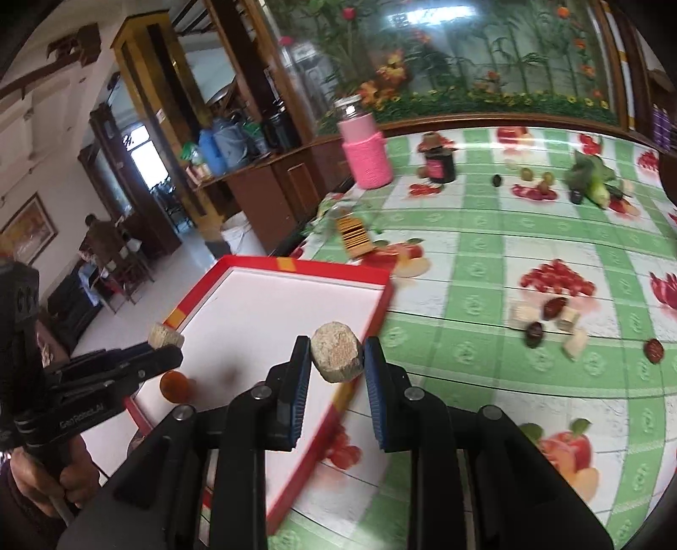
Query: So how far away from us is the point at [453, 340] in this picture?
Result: Depth: 0.202 m.
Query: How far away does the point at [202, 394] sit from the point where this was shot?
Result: I'd estimate 0.225 m.
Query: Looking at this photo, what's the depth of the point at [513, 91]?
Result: About 0.746 m from the camera.
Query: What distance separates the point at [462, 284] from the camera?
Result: Its depth is about 0.242 m.
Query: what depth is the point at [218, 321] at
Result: About 0.305 m from the camera.
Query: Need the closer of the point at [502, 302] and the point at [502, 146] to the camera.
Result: It's the point at [502, 302].
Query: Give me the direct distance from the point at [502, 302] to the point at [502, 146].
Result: 0.417 m
